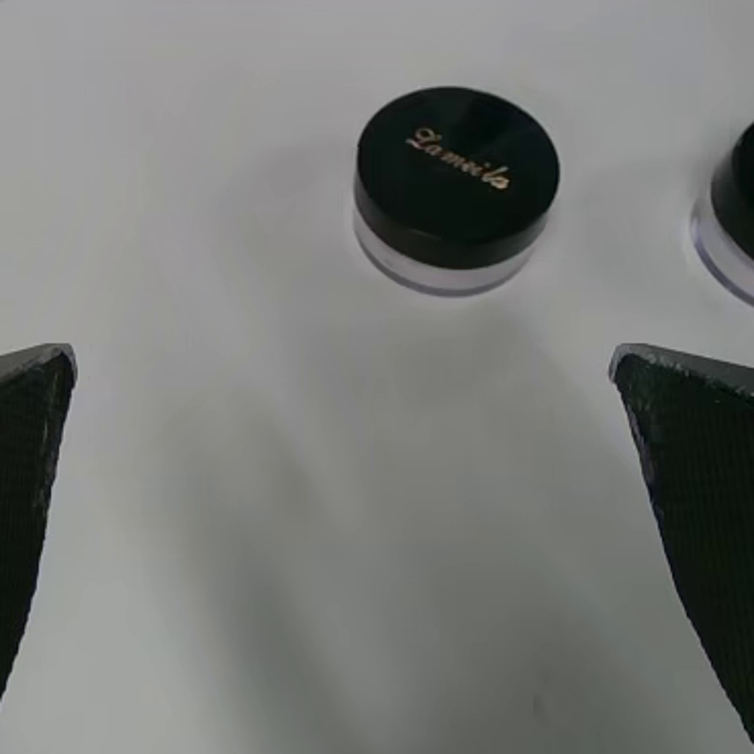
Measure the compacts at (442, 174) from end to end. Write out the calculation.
True size ≈ 5.0 cm
Edge pixels: (359, 147), (547, 209)
Size in pixels = √((547 - 359)² + (209 - 147)²) = 198 px
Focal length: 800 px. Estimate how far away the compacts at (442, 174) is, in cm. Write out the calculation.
Depth = focal length × true size / size in pixels = 800 × 5.0 / 198 = 20.2 cm
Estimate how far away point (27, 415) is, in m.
0.09
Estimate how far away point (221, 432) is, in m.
0.20
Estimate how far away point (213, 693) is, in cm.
16.4
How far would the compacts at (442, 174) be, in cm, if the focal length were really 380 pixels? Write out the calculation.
Depth = focal length × true size / size in pixels = 380 × 5.0 / 198 = 9.6 cm
